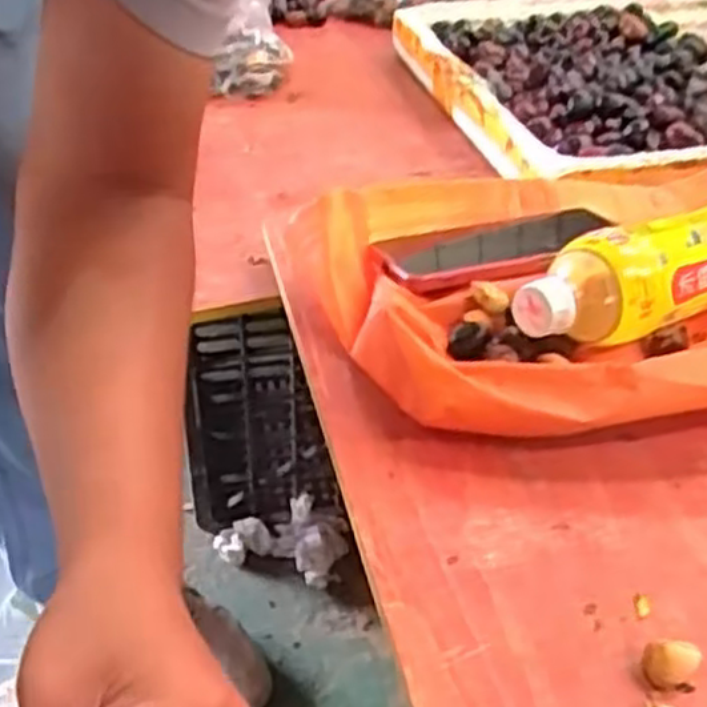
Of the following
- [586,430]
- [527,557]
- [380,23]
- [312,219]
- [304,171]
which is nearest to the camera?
[527,557]

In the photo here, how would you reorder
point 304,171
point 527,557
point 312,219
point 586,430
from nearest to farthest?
1. point 527,557
2. point 586,430
3. point 312,219
4. point 304,171

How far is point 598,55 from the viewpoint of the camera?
0.972 metres

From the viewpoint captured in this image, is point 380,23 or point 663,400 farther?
point 380,23

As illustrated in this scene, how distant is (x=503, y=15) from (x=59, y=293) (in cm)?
78.2

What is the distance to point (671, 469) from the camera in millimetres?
507

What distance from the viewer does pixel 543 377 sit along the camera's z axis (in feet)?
1.668

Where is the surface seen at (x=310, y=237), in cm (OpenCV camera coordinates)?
(-2.9, -7.4, 61.5)

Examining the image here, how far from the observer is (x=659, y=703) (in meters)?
0.387

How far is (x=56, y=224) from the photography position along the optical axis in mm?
463

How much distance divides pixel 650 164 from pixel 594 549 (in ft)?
1.343

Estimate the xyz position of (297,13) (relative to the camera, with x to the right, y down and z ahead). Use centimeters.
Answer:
(-7.1, -40.3, 115.9)

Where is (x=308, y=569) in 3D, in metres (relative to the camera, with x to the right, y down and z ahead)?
(-0.046, 0.217, 0.928)

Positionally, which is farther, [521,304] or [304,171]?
[304,171]

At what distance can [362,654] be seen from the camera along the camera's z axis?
86.5cm

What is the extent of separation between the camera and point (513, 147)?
806 mm

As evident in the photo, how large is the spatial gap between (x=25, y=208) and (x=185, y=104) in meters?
0.098

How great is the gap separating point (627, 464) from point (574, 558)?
0.259ft

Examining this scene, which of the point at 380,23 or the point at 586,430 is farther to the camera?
the point at 380,23

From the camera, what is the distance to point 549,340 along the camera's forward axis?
544mm

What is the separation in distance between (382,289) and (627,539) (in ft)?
0.677

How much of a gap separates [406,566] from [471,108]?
0.511 m

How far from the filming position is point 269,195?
0.814 metres
